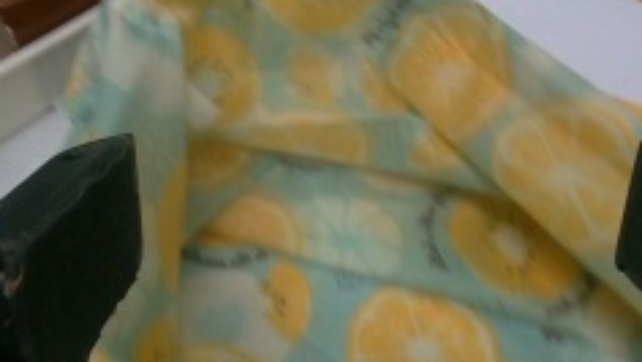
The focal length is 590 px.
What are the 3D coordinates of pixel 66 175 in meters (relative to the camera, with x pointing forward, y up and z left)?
(0.082, 0.001, 0.035)

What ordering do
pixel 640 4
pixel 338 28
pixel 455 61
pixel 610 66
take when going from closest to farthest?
pixel 455 61, pixel 338 28, pixel 610 66, pixel 640 4

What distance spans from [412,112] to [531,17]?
0.154 metres

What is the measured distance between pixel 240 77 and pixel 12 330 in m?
0.180

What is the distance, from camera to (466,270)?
218 millimetres

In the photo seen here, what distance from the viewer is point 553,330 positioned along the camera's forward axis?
0.688 feet

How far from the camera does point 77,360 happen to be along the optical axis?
0.078m

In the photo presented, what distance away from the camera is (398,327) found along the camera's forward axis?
0.207 m

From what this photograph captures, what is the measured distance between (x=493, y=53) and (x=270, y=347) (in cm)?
12.5

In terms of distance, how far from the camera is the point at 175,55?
6.54 inches

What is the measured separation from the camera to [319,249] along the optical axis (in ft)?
0.721

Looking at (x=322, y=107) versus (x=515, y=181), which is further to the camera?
(x=322, y=107)

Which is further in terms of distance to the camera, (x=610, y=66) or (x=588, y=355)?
(x=610, y=66)

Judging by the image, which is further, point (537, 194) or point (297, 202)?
point (297, 202)

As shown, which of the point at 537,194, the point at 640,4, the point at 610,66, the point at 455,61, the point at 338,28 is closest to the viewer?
the point at 537,194

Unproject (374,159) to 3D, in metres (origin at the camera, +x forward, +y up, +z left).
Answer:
(0.230, 0.009, -0.021)

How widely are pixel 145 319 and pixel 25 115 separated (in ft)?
0.394

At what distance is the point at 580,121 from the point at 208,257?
5.31 inches

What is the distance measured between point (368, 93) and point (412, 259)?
0.217 feet

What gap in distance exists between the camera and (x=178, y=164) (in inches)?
6.65

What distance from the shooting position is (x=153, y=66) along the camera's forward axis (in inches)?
6.28

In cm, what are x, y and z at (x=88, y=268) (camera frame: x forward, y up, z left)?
(7.9, -1.2, 3.1)

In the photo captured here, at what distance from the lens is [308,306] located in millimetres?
209
